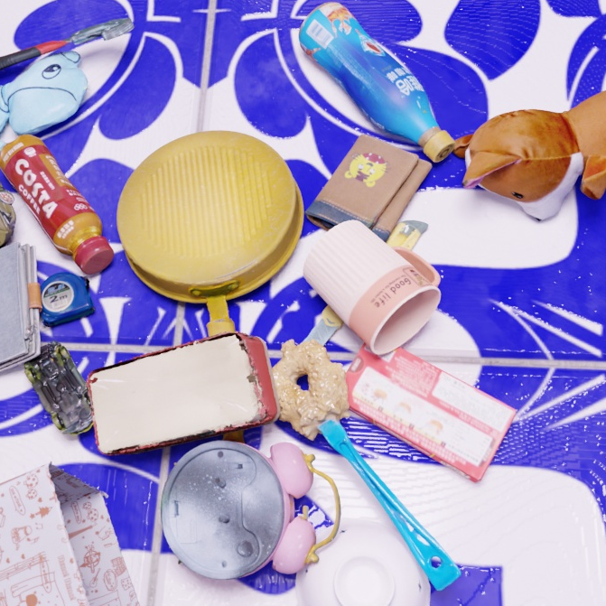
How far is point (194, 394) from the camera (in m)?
0.723
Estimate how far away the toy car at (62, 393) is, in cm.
83.1
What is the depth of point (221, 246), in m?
0.807
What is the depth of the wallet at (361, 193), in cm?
86.8
